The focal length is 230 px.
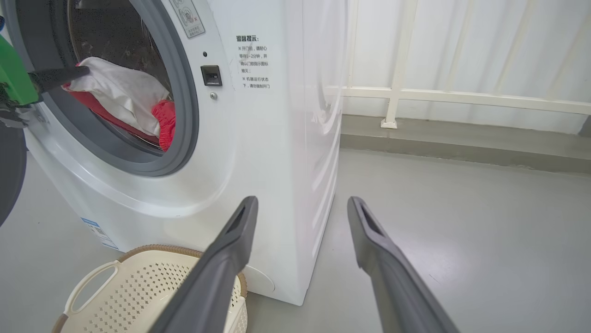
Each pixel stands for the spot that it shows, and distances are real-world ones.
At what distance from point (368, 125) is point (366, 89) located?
17.3cm

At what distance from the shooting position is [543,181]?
2.474 feet

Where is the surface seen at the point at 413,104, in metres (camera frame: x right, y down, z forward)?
(0.574, -0.286, 1.057)

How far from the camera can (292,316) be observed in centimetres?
45.0

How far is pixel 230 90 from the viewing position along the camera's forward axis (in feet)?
0.815

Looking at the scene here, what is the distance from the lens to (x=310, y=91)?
27.2 centimetres

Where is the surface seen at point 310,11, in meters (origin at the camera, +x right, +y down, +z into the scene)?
(0.017, -0.153, 0.222)

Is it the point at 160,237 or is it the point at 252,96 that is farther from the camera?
the point at 160,237

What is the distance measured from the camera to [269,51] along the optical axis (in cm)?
19.7

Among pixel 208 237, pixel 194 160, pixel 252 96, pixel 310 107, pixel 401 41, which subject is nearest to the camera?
pixel 252 96

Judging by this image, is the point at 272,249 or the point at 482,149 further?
the point at 482,149

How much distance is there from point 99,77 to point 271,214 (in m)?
0.322

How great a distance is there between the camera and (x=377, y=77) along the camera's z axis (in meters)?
0.970

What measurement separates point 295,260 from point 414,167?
715 millimetres

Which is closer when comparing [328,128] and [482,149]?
[328,128]

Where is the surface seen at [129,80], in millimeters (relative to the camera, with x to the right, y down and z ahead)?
(-266, -137, 359)

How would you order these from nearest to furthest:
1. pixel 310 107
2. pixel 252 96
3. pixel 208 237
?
1. pixel 252 96
2. pixel 310 107
3. pixel 208 237

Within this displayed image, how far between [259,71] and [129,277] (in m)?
0.490

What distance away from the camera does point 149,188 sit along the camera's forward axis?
0.405 m

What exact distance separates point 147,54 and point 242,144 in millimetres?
519

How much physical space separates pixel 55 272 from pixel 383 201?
3.137 ft

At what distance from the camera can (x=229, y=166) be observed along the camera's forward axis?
0.983 feet

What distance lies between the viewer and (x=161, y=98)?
0.403 meters
